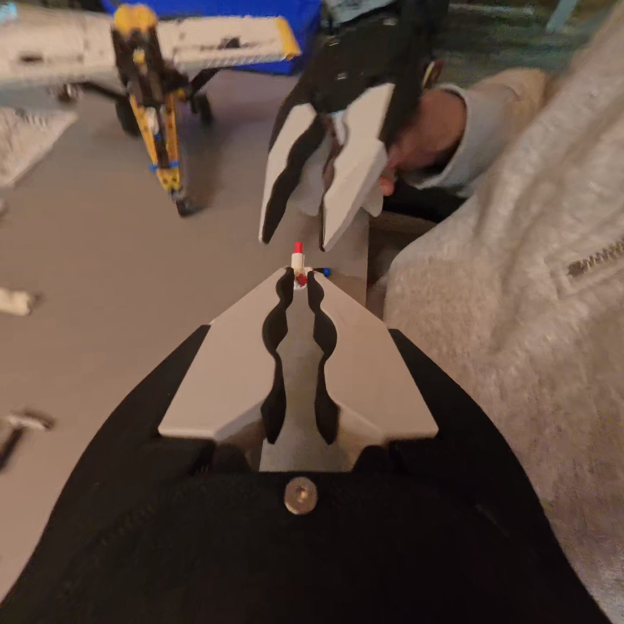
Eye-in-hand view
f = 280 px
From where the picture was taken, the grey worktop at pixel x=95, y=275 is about 22.9 cm away.
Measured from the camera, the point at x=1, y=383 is 18.5 cm away.
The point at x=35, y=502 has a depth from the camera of 15.5 cm.
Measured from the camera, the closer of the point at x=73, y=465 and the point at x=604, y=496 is the point at x=604, y=496.
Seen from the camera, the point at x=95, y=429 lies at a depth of 17.4 cm.
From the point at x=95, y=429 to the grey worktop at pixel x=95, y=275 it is 12.6 cm.
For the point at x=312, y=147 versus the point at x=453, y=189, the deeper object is the point at x=453, y=189.
